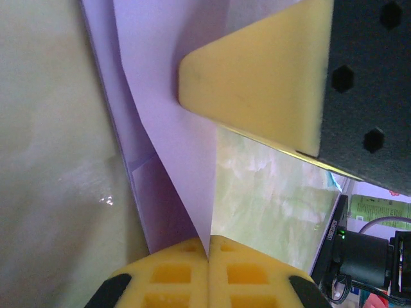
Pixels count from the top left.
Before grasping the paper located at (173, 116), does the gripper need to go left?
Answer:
yes
